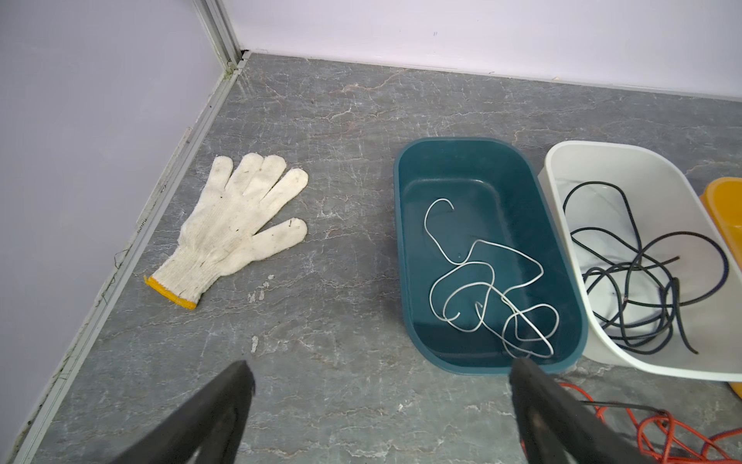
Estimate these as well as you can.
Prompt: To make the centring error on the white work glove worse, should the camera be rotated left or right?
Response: Right

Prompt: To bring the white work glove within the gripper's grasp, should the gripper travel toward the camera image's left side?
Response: Yes

